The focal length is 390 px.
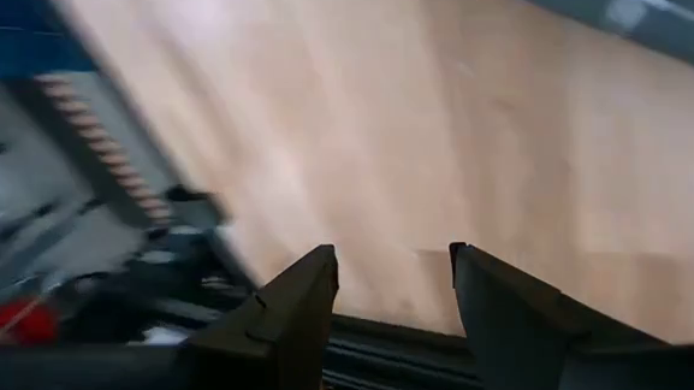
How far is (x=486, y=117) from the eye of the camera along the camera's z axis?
0.492ft

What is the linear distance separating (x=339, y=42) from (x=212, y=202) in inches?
6.49

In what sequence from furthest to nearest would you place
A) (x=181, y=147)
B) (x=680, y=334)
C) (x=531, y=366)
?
(x=181, y=147), (x=680, y=334), (x=531, y=366)

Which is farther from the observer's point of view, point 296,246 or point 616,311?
point 296,246

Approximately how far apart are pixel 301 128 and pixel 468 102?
8.7 centimetres

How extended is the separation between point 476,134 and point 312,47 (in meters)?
0.078

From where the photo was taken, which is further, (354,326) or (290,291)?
(354,326)

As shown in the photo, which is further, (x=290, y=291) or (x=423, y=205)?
(x=423, y=205)

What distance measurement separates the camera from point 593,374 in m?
0.051

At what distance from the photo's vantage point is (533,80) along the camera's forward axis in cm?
13.2

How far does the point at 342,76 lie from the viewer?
0.555ft

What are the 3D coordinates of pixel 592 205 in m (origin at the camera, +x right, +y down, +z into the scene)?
(0.099, 0.004, 0.154)

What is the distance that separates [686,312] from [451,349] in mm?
128

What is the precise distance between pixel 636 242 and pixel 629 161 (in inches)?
1.59

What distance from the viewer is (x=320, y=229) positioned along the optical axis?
0.248m

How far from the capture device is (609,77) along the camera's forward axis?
0.122 meters

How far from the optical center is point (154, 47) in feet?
0.695

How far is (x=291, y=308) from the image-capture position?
0.223 ft

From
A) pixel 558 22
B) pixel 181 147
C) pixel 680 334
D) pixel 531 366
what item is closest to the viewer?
pixel 531 366

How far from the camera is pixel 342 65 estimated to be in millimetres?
166

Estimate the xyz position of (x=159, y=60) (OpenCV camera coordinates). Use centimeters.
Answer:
(-10.3, -7.4, 21.7)

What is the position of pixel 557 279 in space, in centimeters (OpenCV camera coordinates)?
(10.3, 4.1, 18.6)

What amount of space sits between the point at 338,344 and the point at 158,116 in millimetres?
203
